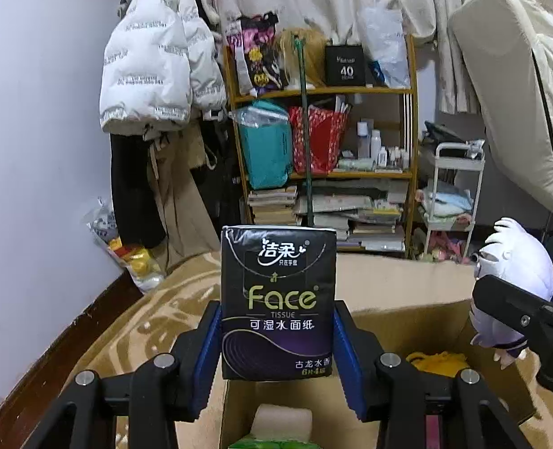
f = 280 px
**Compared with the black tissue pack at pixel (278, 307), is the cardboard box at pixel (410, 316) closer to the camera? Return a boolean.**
False

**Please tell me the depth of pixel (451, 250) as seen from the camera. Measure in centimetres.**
110

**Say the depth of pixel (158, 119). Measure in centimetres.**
69

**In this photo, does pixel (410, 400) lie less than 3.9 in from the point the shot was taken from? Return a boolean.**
True

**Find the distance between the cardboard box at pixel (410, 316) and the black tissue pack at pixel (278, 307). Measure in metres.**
0.19

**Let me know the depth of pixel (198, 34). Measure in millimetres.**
766

